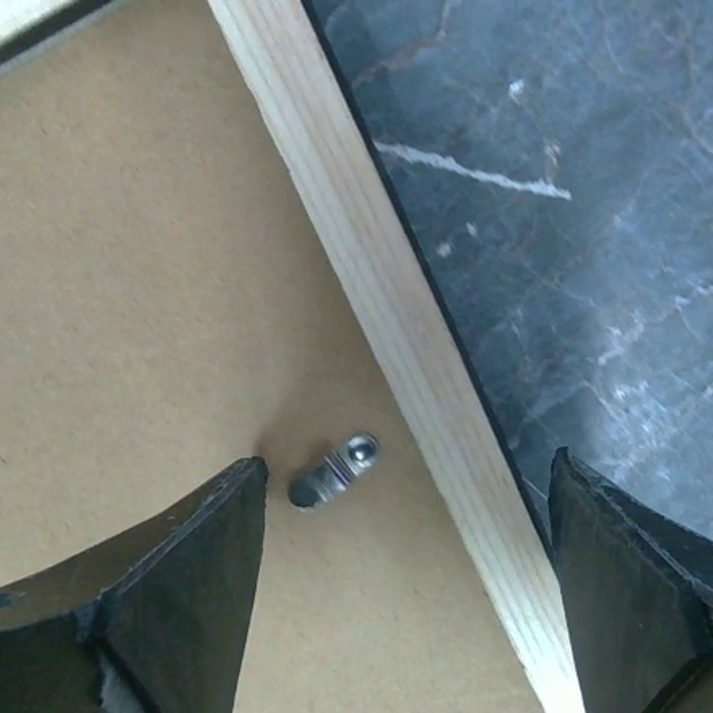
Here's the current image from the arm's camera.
To line up with the small metal clip at x=348, y=462, the gripper must shift left.
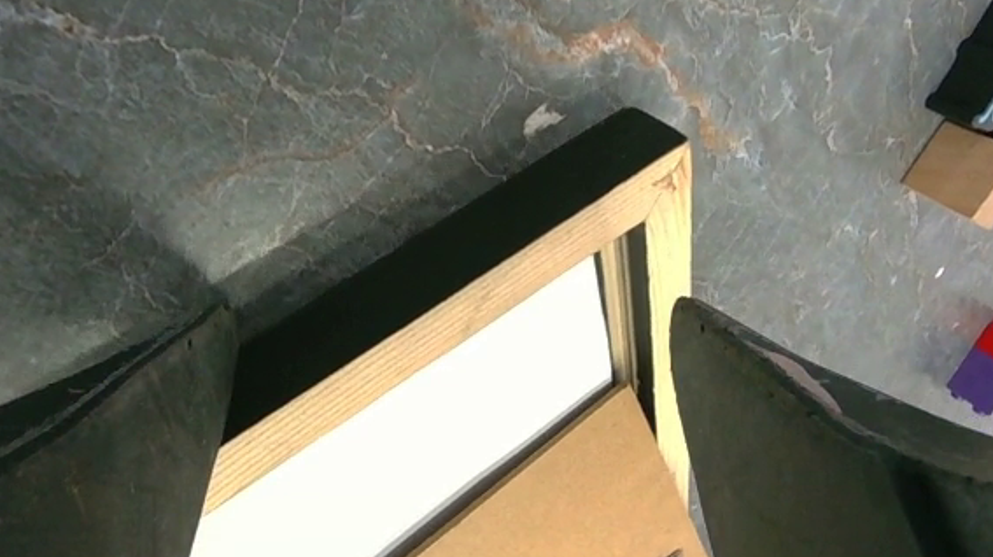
To line up with the small wooden cube at x=967, y=174, the gripper must shift right.
